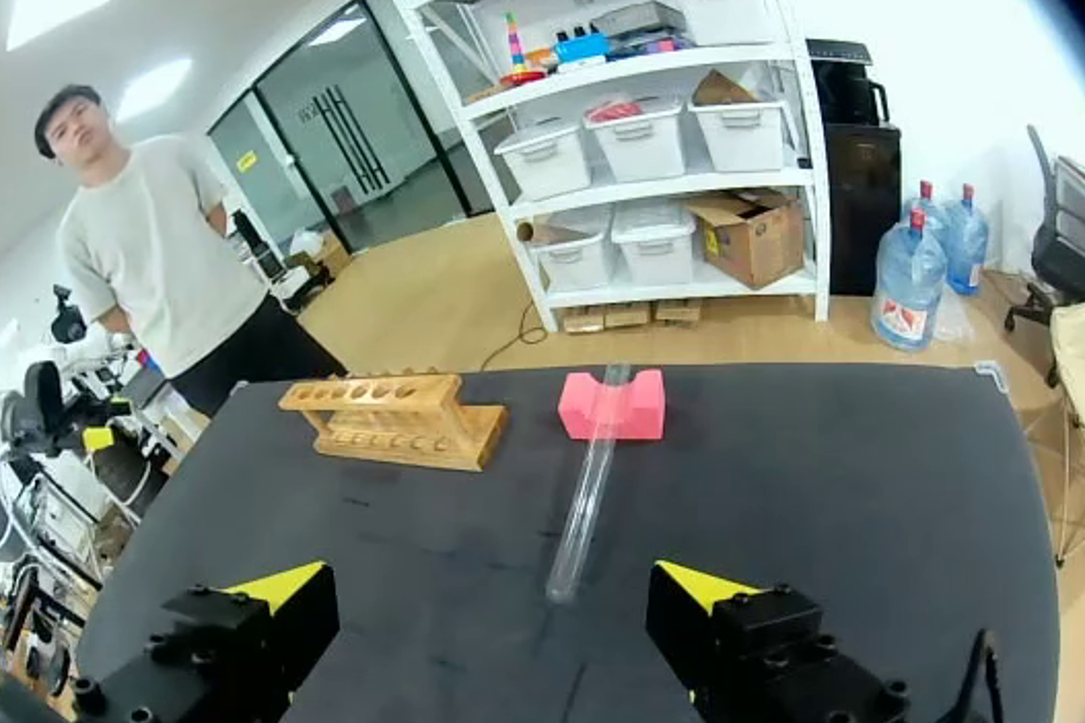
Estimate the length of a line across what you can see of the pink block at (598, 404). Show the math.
Actual size ≈ 8.4 cm
Opposite edges: (558, 404), (663, 404)
Size in the image = 663 − 558 = 105 px
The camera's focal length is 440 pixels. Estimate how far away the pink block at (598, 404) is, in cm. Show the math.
Depth = focal length × actual size / size in the image = 440 × 8.4 / 105 = 35.2 cm
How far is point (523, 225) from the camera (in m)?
1.487
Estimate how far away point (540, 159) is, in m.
1.266
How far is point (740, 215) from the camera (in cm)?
117.1
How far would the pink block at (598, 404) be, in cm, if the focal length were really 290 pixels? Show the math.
Depth = focal length × actual size / size in the image = 290 × 8.4 / 105 = 23.2 cm
